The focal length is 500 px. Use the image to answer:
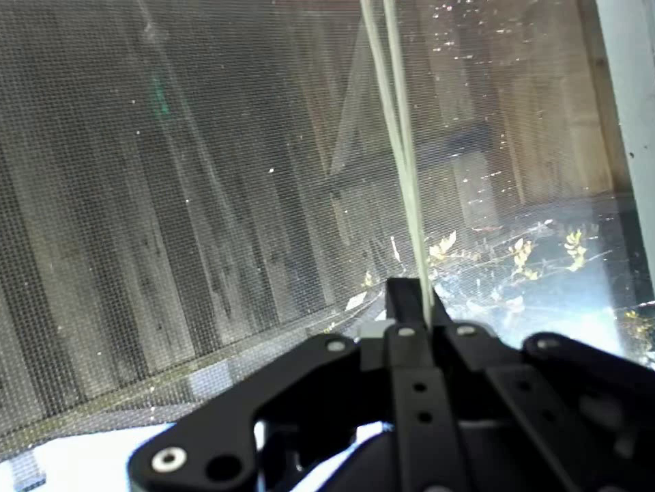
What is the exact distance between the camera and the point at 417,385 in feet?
0.32

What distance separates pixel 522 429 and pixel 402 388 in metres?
0.02

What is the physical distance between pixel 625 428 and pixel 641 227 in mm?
544

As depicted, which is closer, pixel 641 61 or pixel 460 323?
pixel 460 323

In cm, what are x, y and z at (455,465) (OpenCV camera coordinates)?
(1.9, 3.3, 7.5)

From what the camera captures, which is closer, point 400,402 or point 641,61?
point 400,402

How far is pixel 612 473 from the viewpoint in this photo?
0.07m

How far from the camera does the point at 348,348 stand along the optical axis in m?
0.12

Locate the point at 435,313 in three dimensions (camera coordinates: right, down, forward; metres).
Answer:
(0.031, 0.019, 0.143)

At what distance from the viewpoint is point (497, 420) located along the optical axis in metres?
0.10

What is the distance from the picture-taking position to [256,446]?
0.09 m

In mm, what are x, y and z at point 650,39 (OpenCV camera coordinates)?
(312, -199, 489)

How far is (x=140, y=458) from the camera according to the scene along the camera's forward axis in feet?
0.28

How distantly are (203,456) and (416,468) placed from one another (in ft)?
0.12

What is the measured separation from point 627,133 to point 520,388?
55.0 cm

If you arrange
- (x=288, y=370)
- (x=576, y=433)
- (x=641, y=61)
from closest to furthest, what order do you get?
(x=576, y=433)
(x=288, y=370)
(x=641, y=61)

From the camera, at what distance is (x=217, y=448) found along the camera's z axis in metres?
0.09

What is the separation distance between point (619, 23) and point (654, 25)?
4.2 centimetres

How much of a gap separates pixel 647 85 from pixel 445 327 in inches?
20.00

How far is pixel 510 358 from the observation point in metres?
0.12

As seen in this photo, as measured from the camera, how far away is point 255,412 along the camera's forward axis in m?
0.10

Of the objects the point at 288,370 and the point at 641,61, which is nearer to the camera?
the point at 288,370

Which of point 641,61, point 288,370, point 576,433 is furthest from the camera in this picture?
point 641,61
